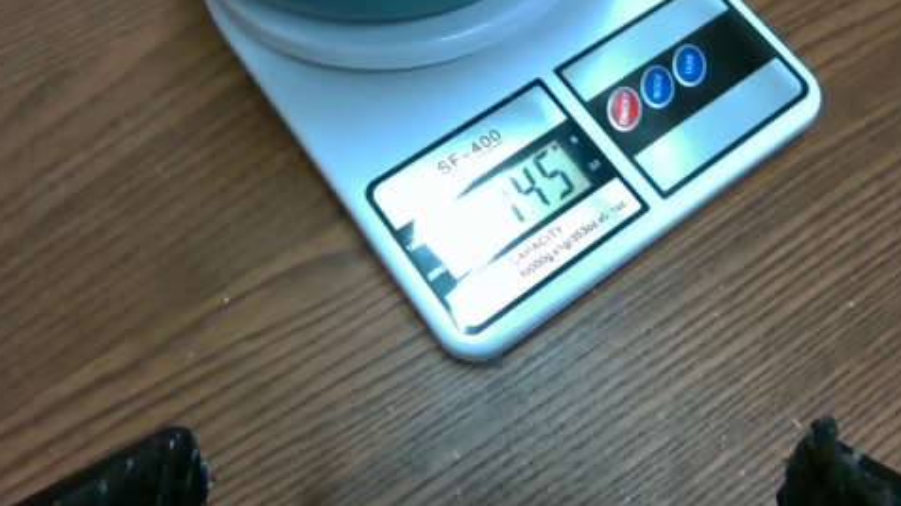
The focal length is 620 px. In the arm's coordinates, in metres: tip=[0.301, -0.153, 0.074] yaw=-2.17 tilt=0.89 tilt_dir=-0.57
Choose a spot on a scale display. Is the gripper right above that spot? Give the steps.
Scale display: at (531, 191)
Going straight down, the gripper lands at: (509, 492)
Offset right in the image ≈ 0.007 m
Offset up in the image ≈ 0.084 m
Image right, in the arm's axes = (cos(yaw), sin(yaw)) = (cos(-2.17), sin(-2.17)) = (-0.564, -0.826)
Image up, in the arm's axes = (-sin(yaw), cos(yaw)) = (0.826, -0.564)
Move = offset right × image right + offset up × image up = 0.007 × (-0.564, -0.826) + 0.084 × (0.826, -0.564) = (0.065, -0.053) m
Target = tip + move = (0.301, -0.153) + (0.065, -0.053) = (0.366, -0.206) m
Length of the move = √(0.065² + (-0.053)²) = 0.084 m
Lined up (within 0.02 m)? 0.084 ≥ 0.02, so no
